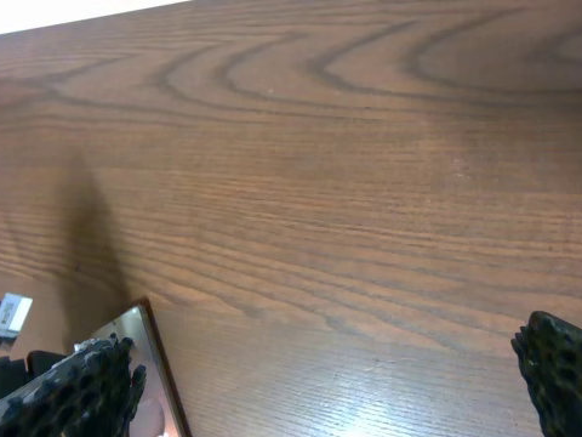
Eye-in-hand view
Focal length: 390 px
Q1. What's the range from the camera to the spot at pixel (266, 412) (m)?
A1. approximately 0.35 m

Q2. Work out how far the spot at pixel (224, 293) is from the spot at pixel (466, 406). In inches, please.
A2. approximately 9 in

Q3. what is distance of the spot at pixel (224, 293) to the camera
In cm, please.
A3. approximately 39 cm

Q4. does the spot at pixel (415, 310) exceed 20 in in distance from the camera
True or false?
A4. false

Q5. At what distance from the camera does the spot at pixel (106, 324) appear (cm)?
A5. approximately 43 cm

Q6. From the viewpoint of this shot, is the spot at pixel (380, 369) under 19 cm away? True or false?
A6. false

